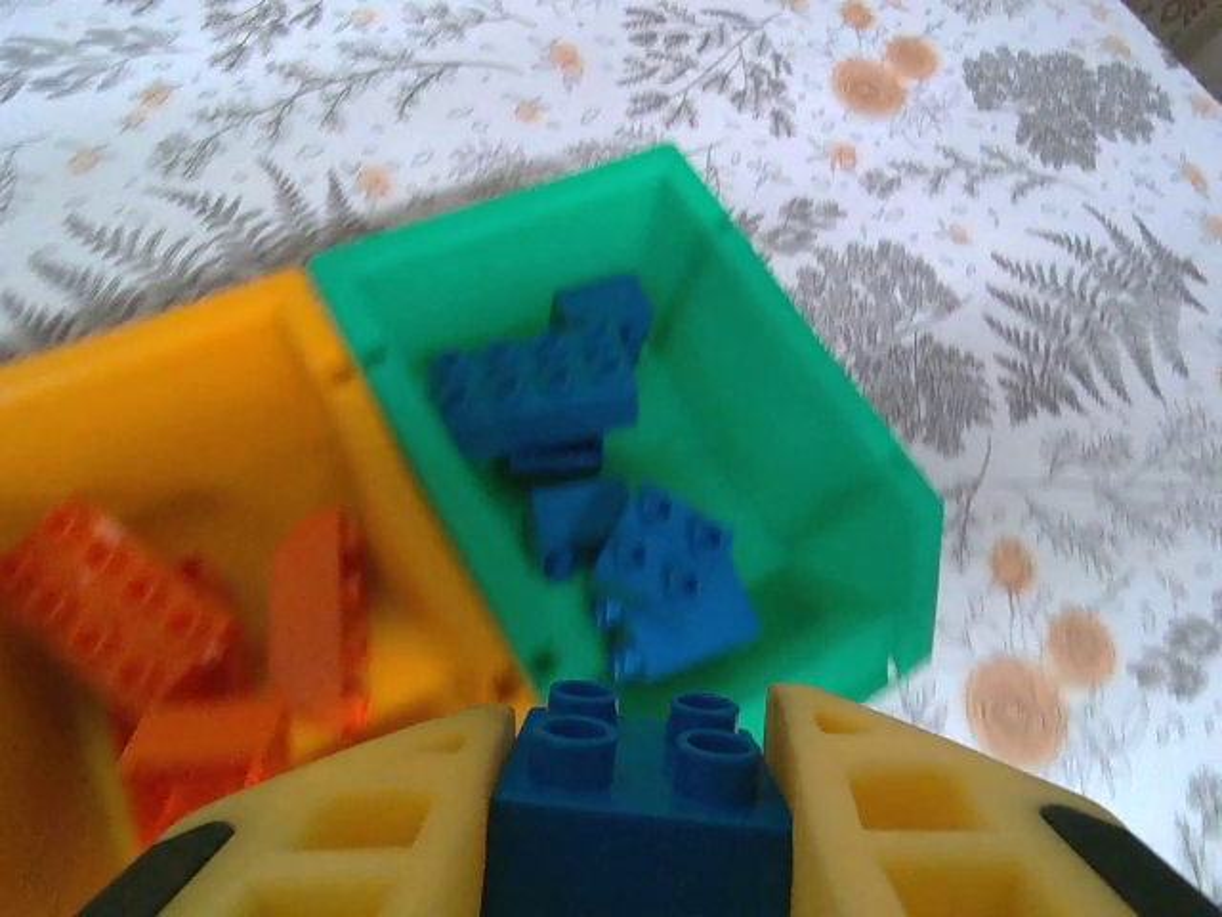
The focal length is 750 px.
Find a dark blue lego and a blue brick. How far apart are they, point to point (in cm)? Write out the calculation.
Dark blue lego: at (575, 514), depth ~ 22.9 cm
Blue brick: at (617, 297), depth ~ 26.2 cm
Gap across the image ~ 7.5 cm
Depth gap = 26.2 - 22.9 = 3.3 cm
Straight-line distance = sqrt(gap across the image**2 + depth gap**2) = sqrt(7.5**2 + 3.3**2) = 8.2 cm
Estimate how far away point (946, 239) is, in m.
0.350
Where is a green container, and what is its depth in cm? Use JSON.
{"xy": [757, 428], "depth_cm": 25.2}
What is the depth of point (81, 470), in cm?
20.1
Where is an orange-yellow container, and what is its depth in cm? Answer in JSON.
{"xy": [214, 421], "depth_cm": 21.2}
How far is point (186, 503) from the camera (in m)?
0.237
